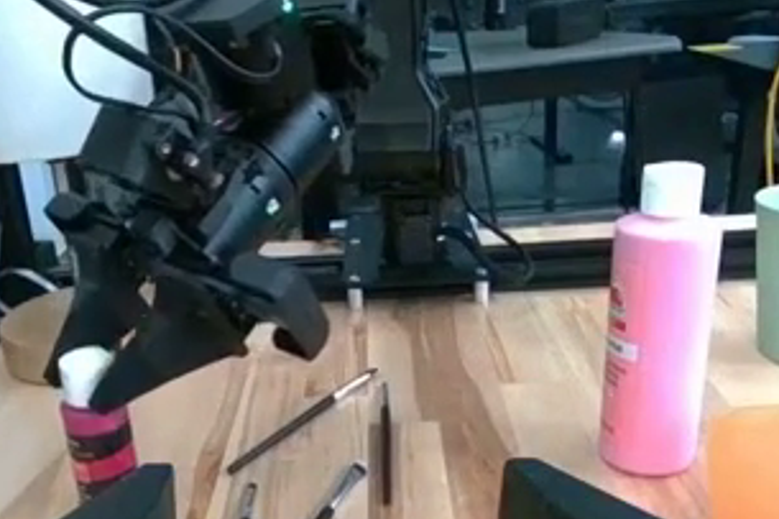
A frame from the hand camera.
The length of the taller pink bottle is about 165 millimetres.
The depth of the taller pink bottle is 396 millimetres.
A grasp on the taller pink bottle requires a jaw opening of about 49 millimetres.
